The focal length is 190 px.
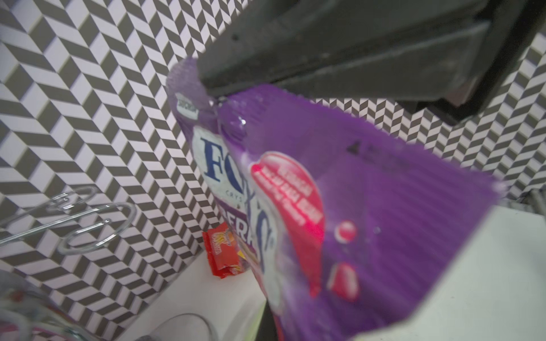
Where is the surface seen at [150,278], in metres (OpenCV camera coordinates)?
(-0.298, 0.191, 0.407)

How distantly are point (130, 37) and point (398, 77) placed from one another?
418 mm

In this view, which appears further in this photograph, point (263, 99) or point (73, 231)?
point (73, 231)

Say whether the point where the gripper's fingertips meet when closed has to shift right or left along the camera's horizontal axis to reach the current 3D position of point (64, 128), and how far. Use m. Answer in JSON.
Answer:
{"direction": "left", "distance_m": 0.312}

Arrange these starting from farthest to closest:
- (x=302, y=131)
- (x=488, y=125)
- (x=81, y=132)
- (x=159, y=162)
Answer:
(x=488, y=125) → (x=159, y=162) → (x=81, y=132) → (x=302, y=131)

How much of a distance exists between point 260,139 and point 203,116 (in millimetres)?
33

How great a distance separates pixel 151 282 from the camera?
0.409m

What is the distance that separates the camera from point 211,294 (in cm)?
40.7

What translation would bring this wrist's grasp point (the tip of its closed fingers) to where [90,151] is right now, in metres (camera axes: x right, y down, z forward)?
(-0.303, -0.095, 0.195)

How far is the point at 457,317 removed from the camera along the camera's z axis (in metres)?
0.322

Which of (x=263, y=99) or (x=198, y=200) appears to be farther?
(x=198, y=200)

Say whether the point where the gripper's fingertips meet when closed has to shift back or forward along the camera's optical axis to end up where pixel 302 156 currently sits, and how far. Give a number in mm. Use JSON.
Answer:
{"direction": "back", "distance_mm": 42}

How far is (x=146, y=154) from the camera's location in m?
0.354

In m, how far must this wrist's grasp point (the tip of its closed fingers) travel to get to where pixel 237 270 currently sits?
0.358

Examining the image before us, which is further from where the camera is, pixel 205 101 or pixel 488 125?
pixel 488 125

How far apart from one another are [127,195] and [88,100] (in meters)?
0.148

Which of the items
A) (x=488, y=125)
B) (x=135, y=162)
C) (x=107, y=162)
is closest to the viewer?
(x=107, y=162)

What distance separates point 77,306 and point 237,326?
1.434ft

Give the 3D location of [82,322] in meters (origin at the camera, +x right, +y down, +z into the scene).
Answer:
(-0.352, 0.220, 0.323)

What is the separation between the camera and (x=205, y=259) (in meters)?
0.471

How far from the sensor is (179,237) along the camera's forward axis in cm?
44.3

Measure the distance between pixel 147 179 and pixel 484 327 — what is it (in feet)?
2.075

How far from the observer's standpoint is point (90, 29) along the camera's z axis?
0.874 feet

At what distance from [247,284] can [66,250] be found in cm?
29.7

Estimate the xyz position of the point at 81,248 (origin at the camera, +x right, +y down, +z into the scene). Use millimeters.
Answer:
(-332, 97, 304)

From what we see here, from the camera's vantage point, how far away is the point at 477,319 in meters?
0.316

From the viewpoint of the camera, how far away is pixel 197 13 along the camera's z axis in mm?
381
